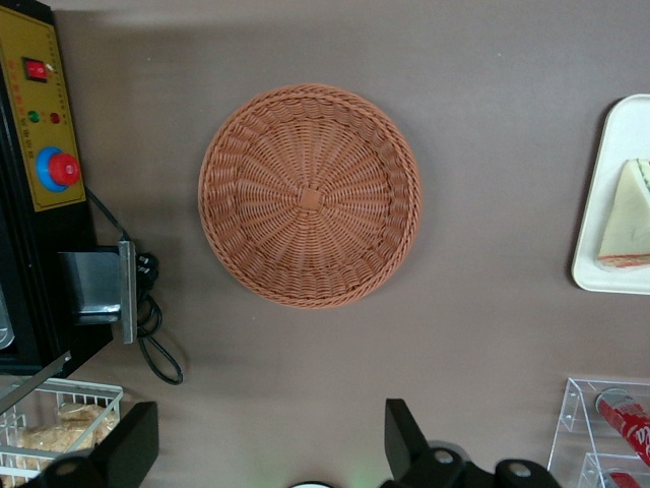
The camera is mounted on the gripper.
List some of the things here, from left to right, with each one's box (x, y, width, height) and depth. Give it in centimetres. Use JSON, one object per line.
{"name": "white wire basket", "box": [0, 379, 123, 108], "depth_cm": 58.5}
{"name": "black machine", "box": [0, 0, 112, 376], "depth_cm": 49.9}
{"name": "round wicker basket", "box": [199, 84, 222, 224], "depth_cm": 54.9}
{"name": "clear acrylic rack", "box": [547, 378, 103, 110], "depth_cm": 64.4}
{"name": "white rectangular plate", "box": [572, 95, 78, 200], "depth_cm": 51.3}
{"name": "red soda can", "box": [595, 388, 55, 78], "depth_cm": 57.7}

